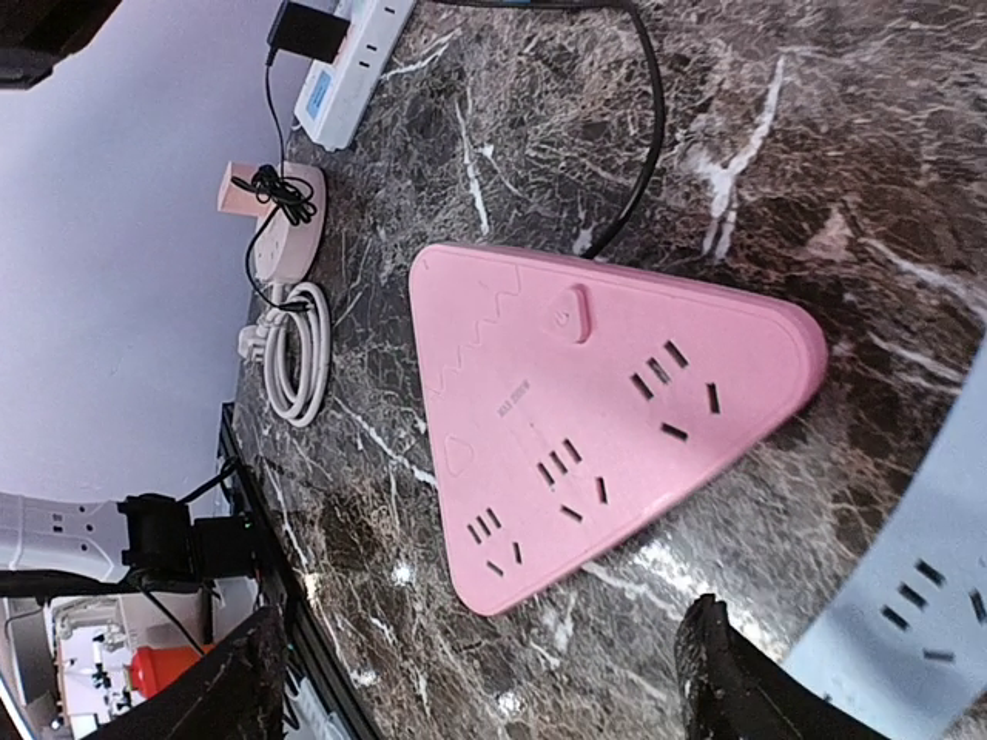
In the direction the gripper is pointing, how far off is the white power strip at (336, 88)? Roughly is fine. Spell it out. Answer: thirty-one centimetres
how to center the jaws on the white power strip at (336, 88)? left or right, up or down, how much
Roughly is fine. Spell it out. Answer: ten centimetres left; twelve centimetres up
